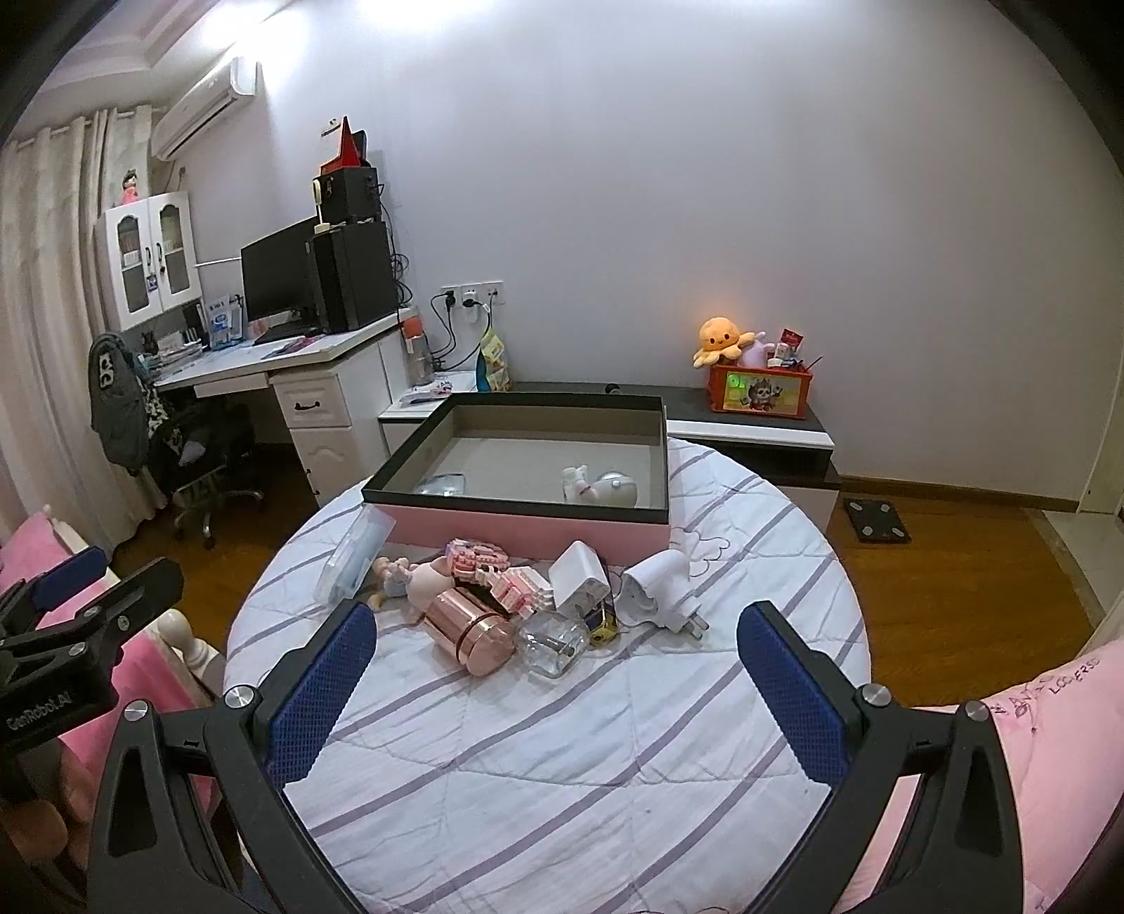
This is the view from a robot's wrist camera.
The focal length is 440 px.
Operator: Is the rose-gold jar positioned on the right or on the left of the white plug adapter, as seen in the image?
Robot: Left
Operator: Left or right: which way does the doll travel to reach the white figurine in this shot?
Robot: Right
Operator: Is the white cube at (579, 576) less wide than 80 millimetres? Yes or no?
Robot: Yes
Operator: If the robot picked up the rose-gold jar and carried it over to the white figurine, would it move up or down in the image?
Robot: Up
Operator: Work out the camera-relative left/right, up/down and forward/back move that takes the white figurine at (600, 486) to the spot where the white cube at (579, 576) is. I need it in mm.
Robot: 22 millimetres left, 63 millimetres down, 72 millimetres back
